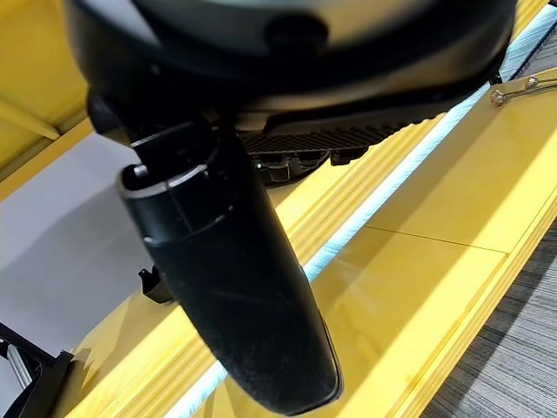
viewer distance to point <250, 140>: 2.5 inches.
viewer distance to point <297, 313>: 2.6 inches.
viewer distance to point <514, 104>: 29.2 inches.
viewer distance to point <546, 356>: 18.8 inches.
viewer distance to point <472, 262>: 18.8 inches.
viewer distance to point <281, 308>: 2.5 inches.
